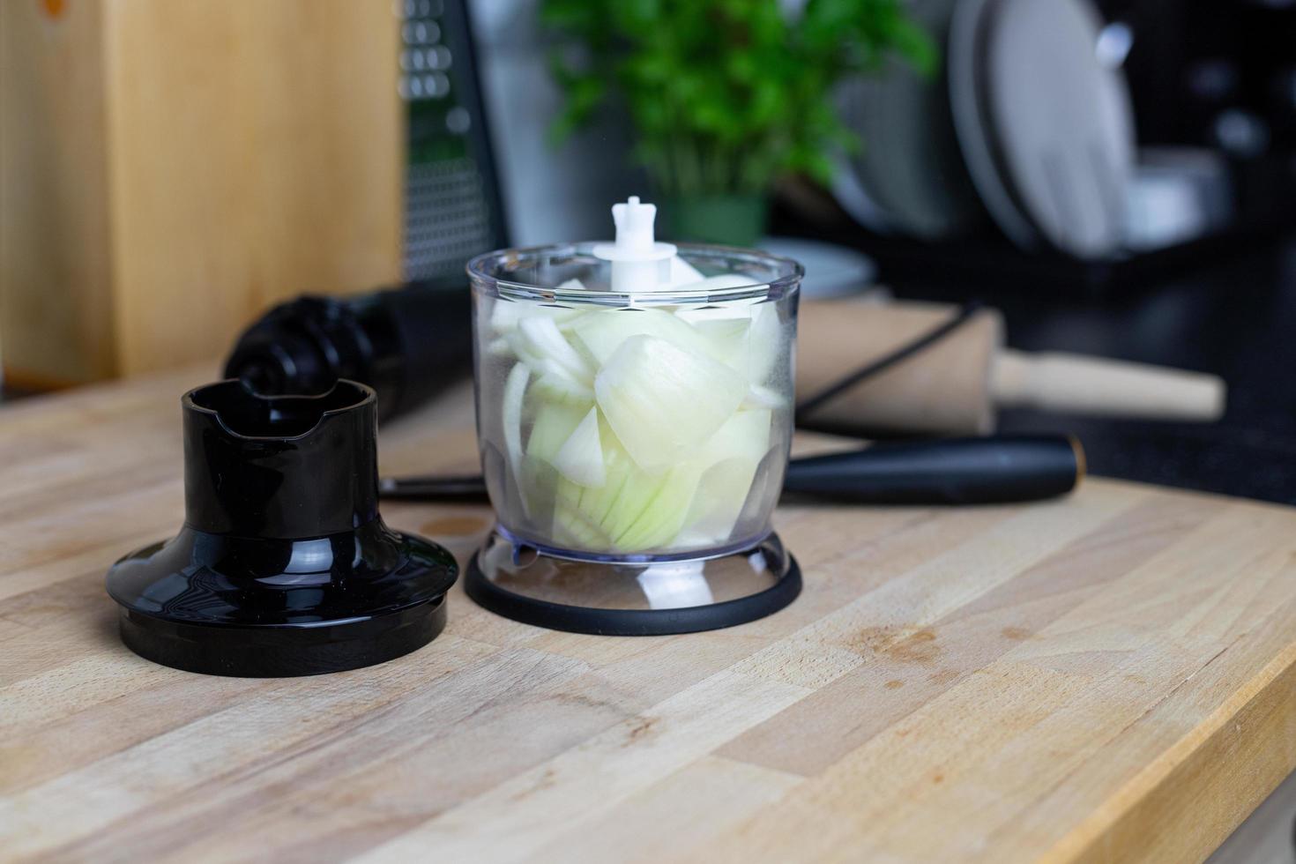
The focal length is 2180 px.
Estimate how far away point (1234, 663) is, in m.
0.686
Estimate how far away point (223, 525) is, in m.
0.679
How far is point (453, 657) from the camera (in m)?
0.687
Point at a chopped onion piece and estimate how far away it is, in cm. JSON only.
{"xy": [665, 399], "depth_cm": 68.4}
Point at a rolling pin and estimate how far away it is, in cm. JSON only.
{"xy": [968, 373], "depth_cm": 96.1}
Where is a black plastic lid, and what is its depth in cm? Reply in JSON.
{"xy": [281, 544], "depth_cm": 67.6}
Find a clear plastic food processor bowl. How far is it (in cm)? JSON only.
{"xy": [631, 430], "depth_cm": 68.7}
